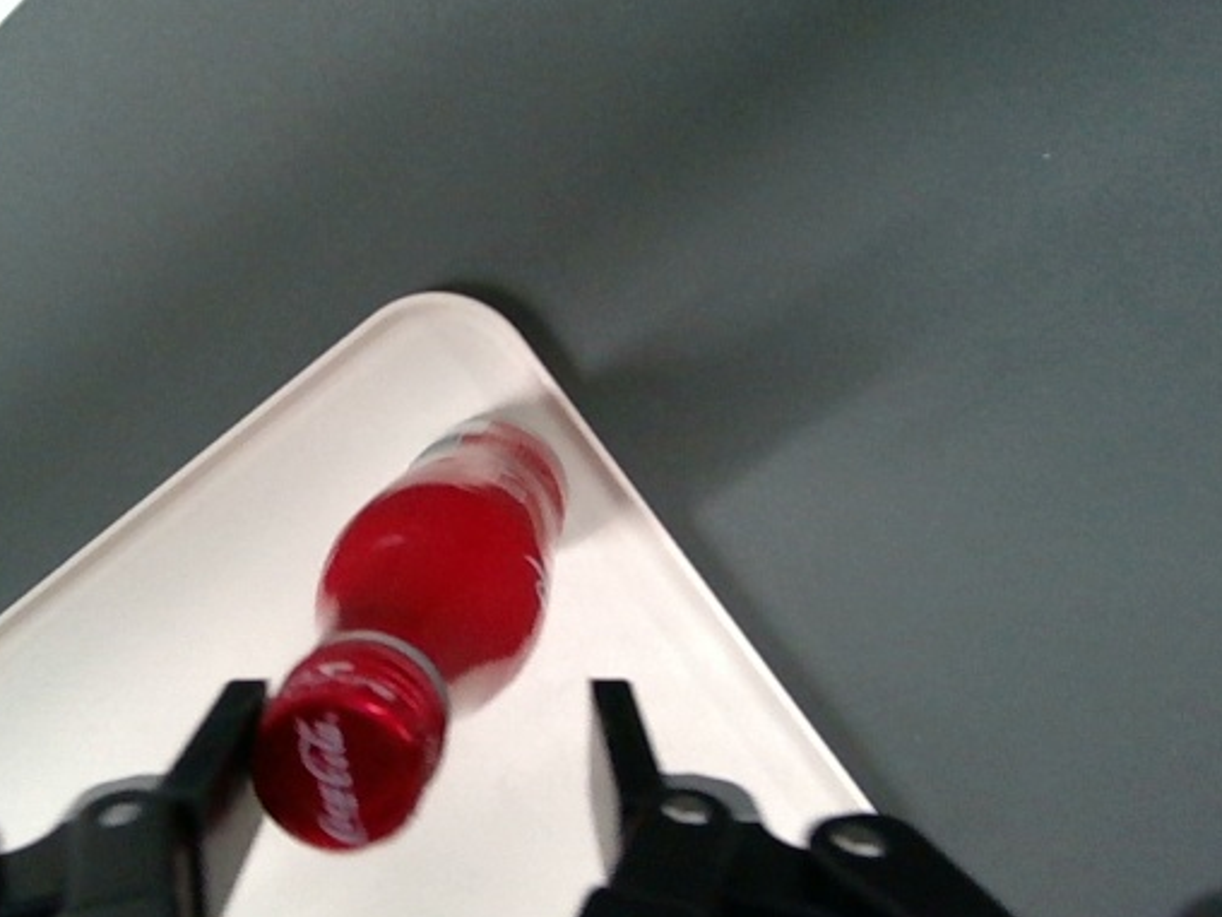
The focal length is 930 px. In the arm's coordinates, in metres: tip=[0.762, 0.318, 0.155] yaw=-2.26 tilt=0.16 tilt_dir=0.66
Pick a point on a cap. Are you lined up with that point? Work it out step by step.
Cap: at (347, 742)
Going straight down, the gripper lands at: (416, 724)
Error right in the picture ≈ -0.003 m
Error up in the picture ≈ 0.011 m
Picture right, in the arm's axes = (cos(yaw), sin(yaw)) = (cos(-2.26), sin(-2.26)) = (-0.636, -0.772)
Picture up, in the arm's axes = (-sin(yaw), cos(yaw)) = (0.772, -0.636)
Move = error right × picture right + error up × picture up = -0.003 × (-0.636, -0.772) + 0.011 × (0.772, -0.636) = (0.010, -0.005) m
Target = tip + move = (0.762, 0.318) + (0.010, -0.005) = (0.772, 0.313) m
Distance to move = √(0.010² + (-0.005)²) = 0.011 m
Lined up (within 0.02 m)? 0.011 < 0.02, so yes
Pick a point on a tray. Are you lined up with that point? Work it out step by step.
Tray: at (80, 694)
Going straight down, the gripper lands at: (416, 724)
Error right in the picture ≈ -0.162 m
Error up in the picture ≈ -0.067 m, ignoring height (the point only appears above the landing spot because of the viewpoint)
Picture right, in the arm's axes = (cos(yaw), sin(yaw)) = (cos(-2.26), sin(-2.26)) = (-0.636, -0.772)
Picture up, in the arm's axes = (-sin(yaw), cos(yaw)) = (0.772, -0.636)
Move = error right × picture right + error up × picture up = -0.162 × (-0.636, -0.772) + (-0.067) × (0.772, -0.636) = (0.051, 0.168) m
Target = tip + move = (0.762, 0.318) + (0.051, 0.168) = (0.813, 0.486) m
Distance to move = √(0.051² + 0.168²) = 0.176 m
Lined up (within 0.02 m)? 0.176 ≥ 0.02, so no
